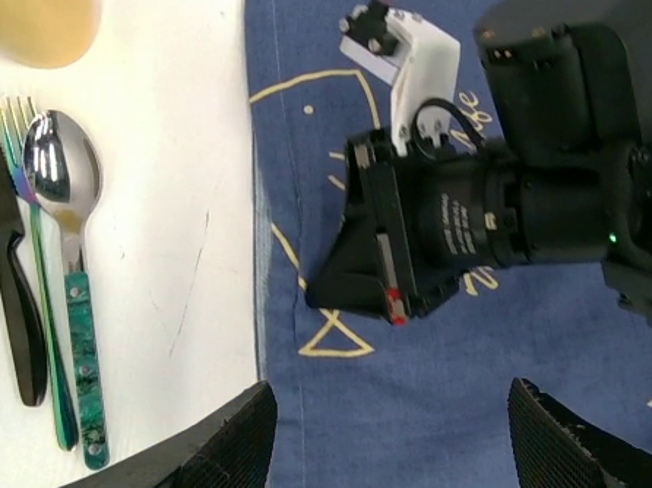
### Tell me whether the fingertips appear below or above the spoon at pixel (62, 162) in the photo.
below

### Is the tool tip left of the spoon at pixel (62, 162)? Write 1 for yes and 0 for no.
0

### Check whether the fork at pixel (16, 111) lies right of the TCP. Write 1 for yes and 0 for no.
0

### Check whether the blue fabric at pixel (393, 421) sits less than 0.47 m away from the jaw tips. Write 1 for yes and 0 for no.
1

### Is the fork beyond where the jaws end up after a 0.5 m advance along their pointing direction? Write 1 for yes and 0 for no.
0

